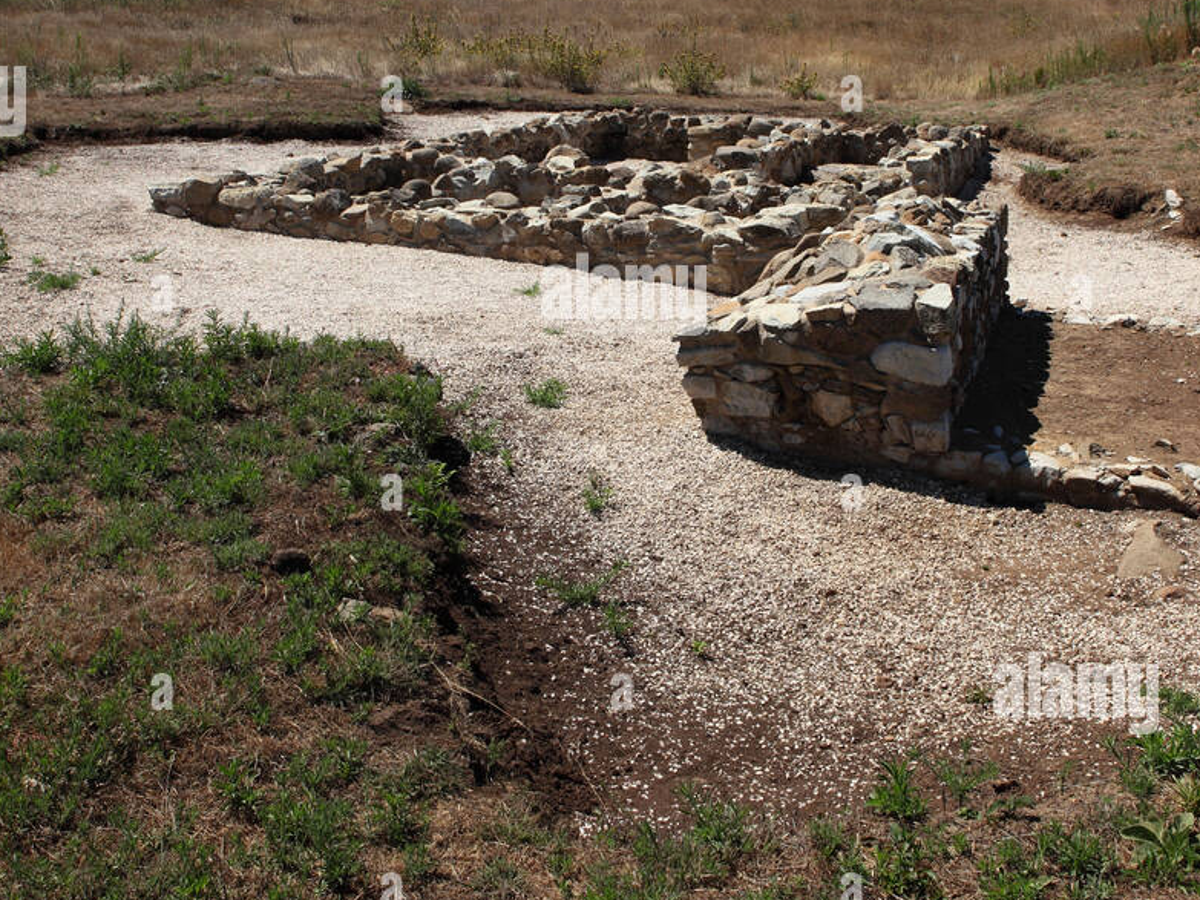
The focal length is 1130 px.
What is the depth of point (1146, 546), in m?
5.371
